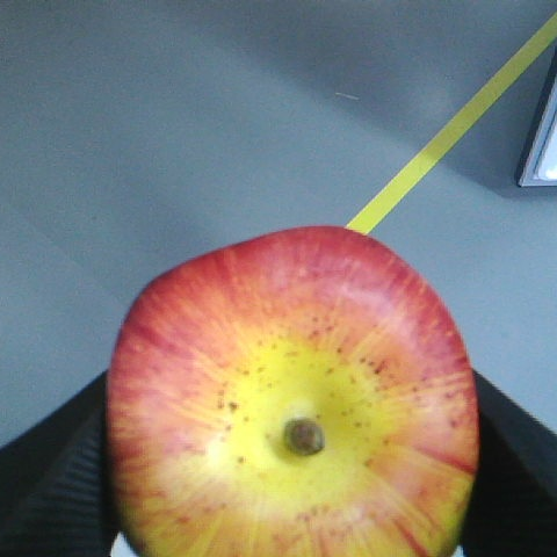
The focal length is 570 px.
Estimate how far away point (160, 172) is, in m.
1.539
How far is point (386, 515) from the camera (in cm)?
9.1
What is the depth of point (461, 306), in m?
1.220
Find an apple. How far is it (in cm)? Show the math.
Location: (293, 403)
Endpoints: (108, 391), (475, 391)
Size in the image = 475 - 108 = 367 px
True size: about 6.3 cm
Distance from the camera = focal length * true size / size in the image = 570 * 6.3 / 367 = 9.8 cm
